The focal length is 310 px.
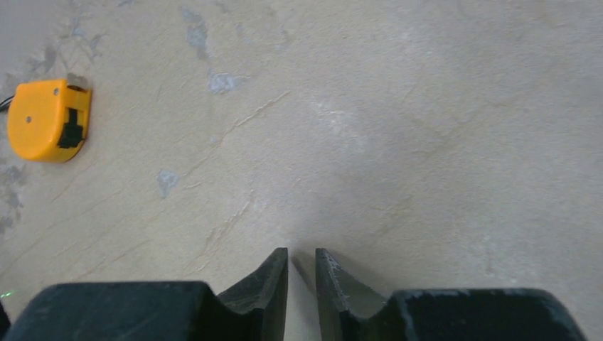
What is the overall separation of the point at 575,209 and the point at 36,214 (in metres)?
0.333

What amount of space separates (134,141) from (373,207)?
0.528ft

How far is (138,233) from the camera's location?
0.645 ft

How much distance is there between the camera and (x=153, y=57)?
0.201 metres

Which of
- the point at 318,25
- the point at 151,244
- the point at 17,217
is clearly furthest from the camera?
the point at 17,217

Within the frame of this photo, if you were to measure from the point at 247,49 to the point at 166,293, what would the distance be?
0.166m

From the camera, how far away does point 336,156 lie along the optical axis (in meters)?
0.155

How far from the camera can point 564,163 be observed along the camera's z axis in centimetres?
12.2

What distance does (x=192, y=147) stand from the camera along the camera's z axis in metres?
0.186

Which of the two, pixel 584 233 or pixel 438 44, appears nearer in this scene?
pixel 584 233

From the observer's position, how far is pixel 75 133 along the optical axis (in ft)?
0.688

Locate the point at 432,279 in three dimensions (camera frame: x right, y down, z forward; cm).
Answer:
(5.6, 4.7, 13.6)

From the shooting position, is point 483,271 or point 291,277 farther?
point 291,277

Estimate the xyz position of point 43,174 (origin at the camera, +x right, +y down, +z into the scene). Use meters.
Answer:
(-0.202, 0.000, 0.233)

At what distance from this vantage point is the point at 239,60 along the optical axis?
0.178 metres

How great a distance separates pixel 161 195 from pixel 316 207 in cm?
10.2

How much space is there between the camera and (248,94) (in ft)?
0.573

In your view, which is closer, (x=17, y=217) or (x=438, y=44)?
(x=438, y=44)

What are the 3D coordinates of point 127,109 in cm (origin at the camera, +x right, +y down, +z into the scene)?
(-12.1, -4.4, 20.6)

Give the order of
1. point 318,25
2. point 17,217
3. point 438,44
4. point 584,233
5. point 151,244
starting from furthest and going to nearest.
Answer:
point 17,217
point 151,244
point 318,25
point 438,44
point 584,233

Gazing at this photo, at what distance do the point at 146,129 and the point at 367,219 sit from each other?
0.499ft

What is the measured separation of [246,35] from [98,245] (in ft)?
0.560

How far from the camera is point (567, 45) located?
125 mm
